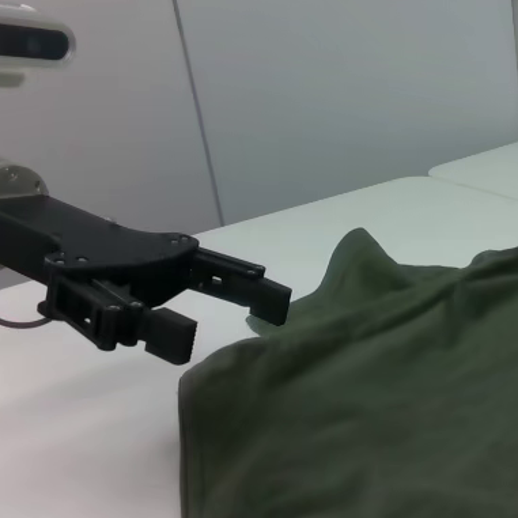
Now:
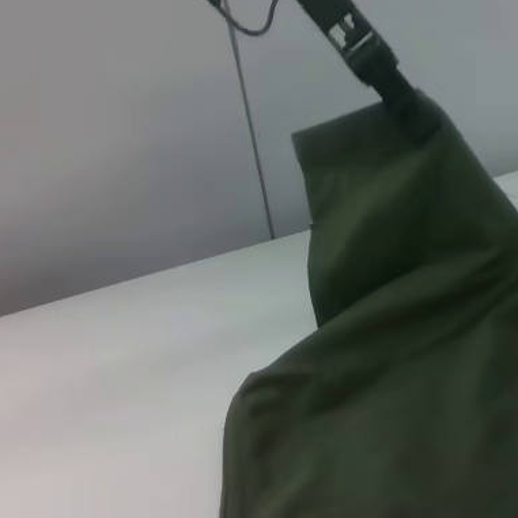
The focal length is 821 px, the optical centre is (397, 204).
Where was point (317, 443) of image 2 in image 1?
[277, 413]
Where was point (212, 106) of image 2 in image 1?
[168, 92]
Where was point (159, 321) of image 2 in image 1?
hidden
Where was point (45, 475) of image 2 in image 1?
[6, 451]
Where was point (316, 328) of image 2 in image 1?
hidden
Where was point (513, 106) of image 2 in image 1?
[466, 93]
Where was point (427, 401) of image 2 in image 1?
[384, 371]
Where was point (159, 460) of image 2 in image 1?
[121, 433]
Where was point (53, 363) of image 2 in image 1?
[10, 346]
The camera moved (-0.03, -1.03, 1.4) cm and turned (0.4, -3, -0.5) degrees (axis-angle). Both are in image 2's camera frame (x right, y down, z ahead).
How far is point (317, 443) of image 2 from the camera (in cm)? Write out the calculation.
In image 1: (277, 413)
Lens distortion: small
With the camera's turn undone = (277, 413) rotated by (-0.4, 3, 0.5) degrees = (319, 417)
Parallax in y = 417 − 443 = -26 px
Pixels from centre = 417 − 204 = 213 px
Depth = (focal length × move down − pixels from centre × move ahead) ÷ parallax = (821 × (-1.03) − 213 × 1.4) ÷ (-26) = (-845.63 − 298.2) ÷ (-26) = -1143.83 ÷ (-26) = 44.0 cm
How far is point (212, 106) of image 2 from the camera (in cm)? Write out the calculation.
In image 1: (168, 92)
Lens distortion: small
With the camera's turn undone = (168, 92) rotated by (-0.4, 3, 0.5) degrees = (215, 97)
Parallax in y = 97 − 106 = -9 px, too small to triangulate
Depth ≈ 80.7 cm
